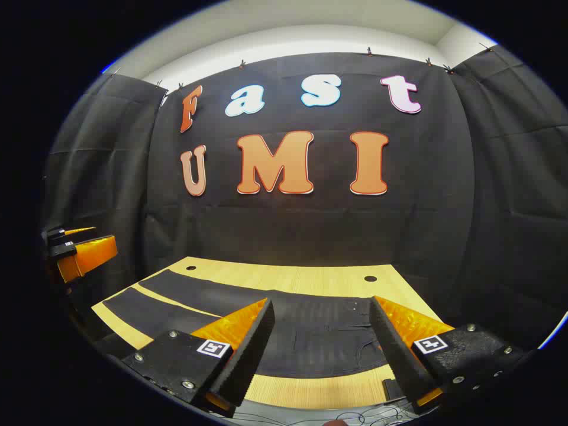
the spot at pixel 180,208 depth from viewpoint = 38.7 in
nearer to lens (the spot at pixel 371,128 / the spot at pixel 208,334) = the spot at pixel 208,334
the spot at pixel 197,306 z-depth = 19.0 in
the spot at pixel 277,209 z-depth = 32.4 in
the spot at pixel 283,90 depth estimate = 28.4 in
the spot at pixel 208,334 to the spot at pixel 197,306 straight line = 20.4 in
